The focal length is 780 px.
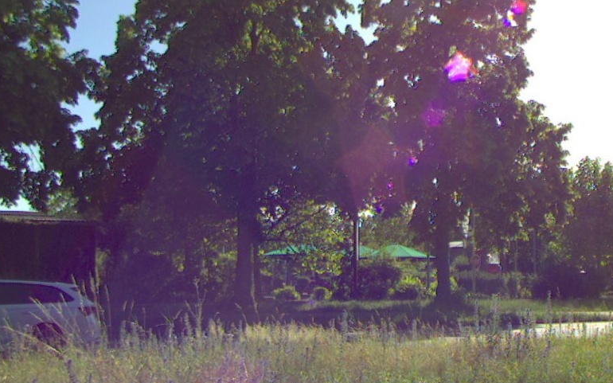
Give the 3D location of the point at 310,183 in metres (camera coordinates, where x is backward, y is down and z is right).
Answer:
(-26.56, -0.24, 0.19)

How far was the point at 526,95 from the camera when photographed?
35.4 m

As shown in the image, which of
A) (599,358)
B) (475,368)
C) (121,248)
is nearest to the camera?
(475,368)

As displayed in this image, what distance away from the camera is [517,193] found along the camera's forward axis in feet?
116

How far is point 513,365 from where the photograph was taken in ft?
26.0

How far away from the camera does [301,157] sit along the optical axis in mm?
26852

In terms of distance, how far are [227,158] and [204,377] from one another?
18.9 meters

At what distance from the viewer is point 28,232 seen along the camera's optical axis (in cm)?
3376

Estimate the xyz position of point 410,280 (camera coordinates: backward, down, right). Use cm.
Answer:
(-4013, 444, 541)

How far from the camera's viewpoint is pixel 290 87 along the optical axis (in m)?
30.0

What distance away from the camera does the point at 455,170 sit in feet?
96.8

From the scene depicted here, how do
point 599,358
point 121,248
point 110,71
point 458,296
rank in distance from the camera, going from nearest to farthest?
point 599,358 → point 110,71 → point 458,296 → point 121,248

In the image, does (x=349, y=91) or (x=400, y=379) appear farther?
(x=349, y=91)

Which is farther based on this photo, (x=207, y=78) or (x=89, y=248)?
(x=89, y=248)

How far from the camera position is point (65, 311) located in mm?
14305

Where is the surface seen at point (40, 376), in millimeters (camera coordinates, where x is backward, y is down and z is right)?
(-6647, 1503, -2250)

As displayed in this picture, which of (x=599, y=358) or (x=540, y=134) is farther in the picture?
(x=540, y=134)

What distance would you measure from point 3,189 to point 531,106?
22760 mm

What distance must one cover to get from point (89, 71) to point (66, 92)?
66.6 inches

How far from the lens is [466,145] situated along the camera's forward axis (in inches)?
1144

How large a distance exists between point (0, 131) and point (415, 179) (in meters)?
13.8

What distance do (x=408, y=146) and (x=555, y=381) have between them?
28292mm

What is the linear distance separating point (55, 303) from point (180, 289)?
18242 millimetres
